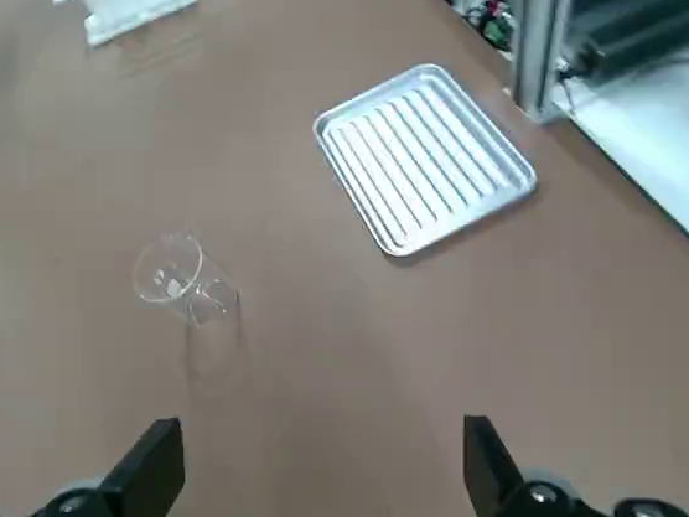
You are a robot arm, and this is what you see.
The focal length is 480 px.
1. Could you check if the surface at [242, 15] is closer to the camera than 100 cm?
Yes.
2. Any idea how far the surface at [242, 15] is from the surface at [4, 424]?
About 71.9 cm.
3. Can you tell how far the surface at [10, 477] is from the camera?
About 53.4 cm.
